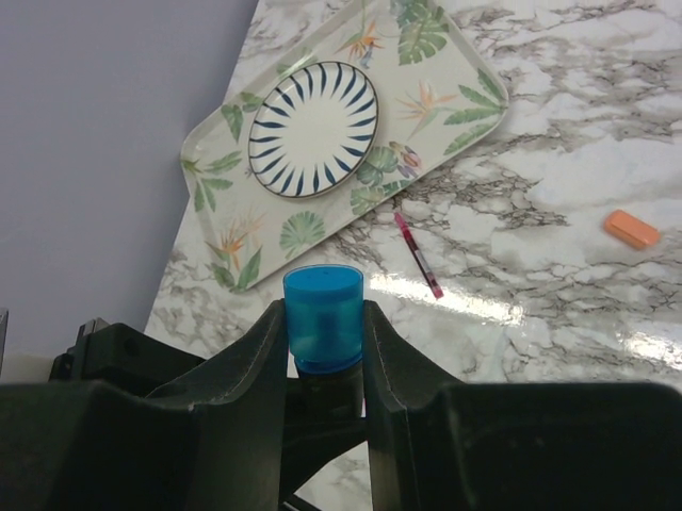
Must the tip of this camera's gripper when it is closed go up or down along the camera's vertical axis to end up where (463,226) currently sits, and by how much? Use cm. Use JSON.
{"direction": "up", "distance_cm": 5.6}

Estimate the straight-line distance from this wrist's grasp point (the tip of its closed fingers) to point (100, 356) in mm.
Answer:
84

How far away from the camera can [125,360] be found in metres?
0.154

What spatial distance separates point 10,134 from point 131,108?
0.161m

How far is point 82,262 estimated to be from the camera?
0.585m

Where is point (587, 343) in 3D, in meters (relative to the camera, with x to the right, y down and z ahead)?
(0.233, 0.082, 0.396)

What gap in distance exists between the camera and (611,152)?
425mm

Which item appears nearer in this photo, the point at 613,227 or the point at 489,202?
the point at 613,227

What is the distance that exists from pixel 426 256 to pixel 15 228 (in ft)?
1.643

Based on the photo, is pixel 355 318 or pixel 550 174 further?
pixel 550 174

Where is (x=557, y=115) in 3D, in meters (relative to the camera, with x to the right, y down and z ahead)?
(0.236, -0.157, 0.457)

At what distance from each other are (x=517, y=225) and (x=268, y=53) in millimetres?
489

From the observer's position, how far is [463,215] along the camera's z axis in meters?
0.478

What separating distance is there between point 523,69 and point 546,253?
8.79 inches

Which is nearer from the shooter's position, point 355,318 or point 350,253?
point 355,318

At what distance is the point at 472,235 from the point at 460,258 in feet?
0.093

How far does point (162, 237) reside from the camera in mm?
688

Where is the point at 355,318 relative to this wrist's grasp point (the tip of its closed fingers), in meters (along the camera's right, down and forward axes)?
(0.010, 0.001, -0.009)

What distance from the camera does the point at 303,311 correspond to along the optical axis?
0.438 ft

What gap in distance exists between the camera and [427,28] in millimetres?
550

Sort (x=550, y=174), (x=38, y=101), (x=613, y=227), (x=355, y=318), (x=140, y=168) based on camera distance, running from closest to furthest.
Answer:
(x=355, y=318) < (x=613, y=227) < (x=550, y=174) < (x=38, y=101) < (x=140, y=168)

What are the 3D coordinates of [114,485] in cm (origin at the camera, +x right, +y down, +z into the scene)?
(-2.1, 2.1, 3.9)

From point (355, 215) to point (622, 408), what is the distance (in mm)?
491

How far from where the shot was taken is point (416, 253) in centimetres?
48.3

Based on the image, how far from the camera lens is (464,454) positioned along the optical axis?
0.113ft

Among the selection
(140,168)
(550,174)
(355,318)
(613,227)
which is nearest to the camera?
(355,318)

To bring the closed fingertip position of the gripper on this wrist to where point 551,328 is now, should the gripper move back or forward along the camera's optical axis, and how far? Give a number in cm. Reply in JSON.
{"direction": "forward", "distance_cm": 26.3}
